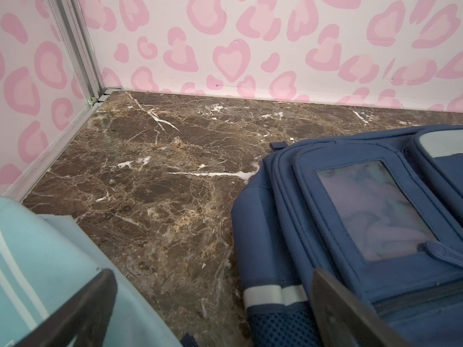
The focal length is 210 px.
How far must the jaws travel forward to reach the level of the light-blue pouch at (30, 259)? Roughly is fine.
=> 3 cm
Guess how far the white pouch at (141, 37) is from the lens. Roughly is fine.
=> I'd need a view that shows the white pouch, and this one doesn't.
